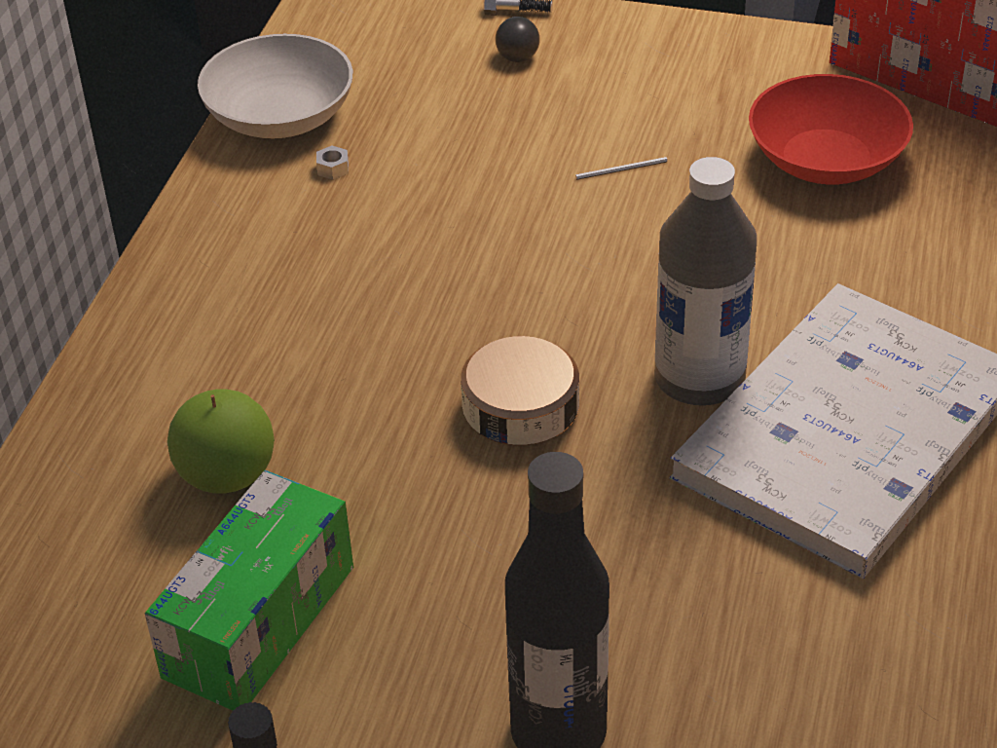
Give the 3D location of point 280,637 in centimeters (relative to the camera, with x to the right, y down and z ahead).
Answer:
(-13.8, 16.8, 122.2)

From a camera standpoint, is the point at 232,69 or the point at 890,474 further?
the point at 232,69

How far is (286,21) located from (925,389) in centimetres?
72.2

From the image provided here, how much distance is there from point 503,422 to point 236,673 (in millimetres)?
280

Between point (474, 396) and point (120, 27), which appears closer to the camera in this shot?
point (474, 396)

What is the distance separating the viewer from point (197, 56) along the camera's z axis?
10.865 ft

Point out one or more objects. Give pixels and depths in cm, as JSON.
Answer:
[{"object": "box", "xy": [250, 590], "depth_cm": 119.2}, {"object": "ball", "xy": [517, 39], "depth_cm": 168.2}]

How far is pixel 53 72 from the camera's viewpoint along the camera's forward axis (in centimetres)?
197.5

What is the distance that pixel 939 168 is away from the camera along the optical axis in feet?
5.20

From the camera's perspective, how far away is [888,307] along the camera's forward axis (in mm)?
1432

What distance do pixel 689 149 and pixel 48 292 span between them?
2.561ft

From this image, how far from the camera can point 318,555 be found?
1.23 meters

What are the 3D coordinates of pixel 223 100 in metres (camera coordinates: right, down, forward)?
(-0.238, -0.236, 1.660)

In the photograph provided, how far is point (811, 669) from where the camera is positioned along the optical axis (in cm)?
121.9

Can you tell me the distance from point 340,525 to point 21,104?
2.794ft

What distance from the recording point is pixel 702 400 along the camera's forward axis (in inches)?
54.70

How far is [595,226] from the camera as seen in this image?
5.062 ft
